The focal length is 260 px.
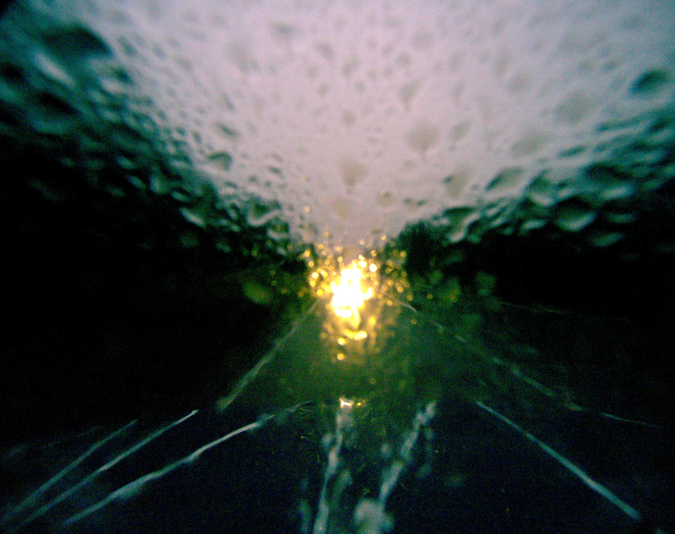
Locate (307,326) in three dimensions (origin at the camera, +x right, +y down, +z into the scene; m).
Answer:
(-0.93, 1.79, 7.80)

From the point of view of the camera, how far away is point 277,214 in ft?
123

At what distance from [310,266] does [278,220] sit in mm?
9759

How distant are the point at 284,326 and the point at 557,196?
27.0m

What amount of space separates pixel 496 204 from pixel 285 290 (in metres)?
28.6

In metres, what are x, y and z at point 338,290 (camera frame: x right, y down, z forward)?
(0.01, 0.26, 2.85)

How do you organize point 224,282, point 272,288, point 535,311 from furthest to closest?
point 272,288, point 224,282, point 535,311

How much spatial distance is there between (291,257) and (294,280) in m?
7.90

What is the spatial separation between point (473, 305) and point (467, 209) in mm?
37457

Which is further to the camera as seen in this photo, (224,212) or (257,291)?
(224,212)

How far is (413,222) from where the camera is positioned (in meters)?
54.2

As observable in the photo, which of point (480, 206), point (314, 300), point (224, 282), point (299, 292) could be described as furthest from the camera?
point (480, 206)

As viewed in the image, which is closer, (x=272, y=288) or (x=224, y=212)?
(x=272, y=288)

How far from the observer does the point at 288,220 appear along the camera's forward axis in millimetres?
38958

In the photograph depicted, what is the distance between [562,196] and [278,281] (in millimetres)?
23622

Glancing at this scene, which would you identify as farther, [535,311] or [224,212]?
[224,212]

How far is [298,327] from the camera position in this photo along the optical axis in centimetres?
766

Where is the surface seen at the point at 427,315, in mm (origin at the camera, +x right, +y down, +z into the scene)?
(3070, 1659, 8551)

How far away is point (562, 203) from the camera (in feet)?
61.0

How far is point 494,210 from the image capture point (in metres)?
30.9

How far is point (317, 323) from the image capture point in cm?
797

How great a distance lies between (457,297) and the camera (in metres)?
13.0

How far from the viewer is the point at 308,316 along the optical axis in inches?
372
